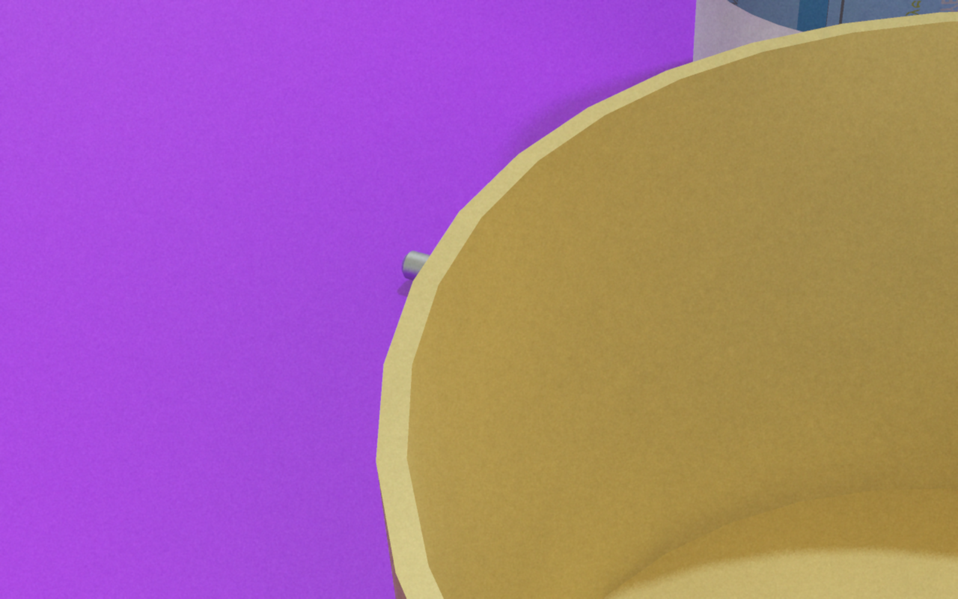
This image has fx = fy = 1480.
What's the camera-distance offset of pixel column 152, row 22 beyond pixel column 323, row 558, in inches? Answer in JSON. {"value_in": 6.9}
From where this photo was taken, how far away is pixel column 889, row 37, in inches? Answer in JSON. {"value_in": 8.4}
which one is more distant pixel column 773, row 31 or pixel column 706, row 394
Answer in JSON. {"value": "pixel column 773, row 31"}
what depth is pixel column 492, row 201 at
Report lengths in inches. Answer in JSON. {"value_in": 7.1}
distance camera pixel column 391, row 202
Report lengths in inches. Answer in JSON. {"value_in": 14.0}
